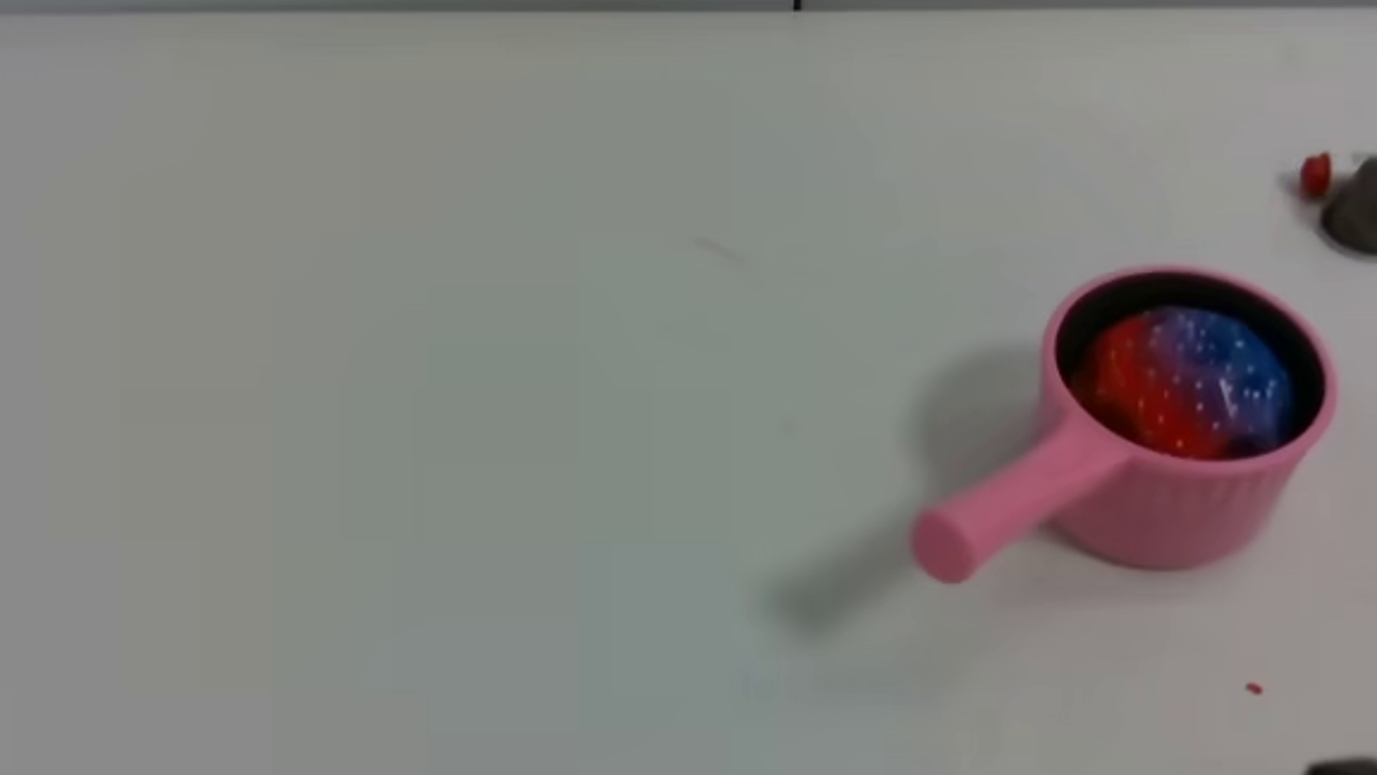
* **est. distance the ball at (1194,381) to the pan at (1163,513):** 4.1cm
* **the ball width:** 6.5cm
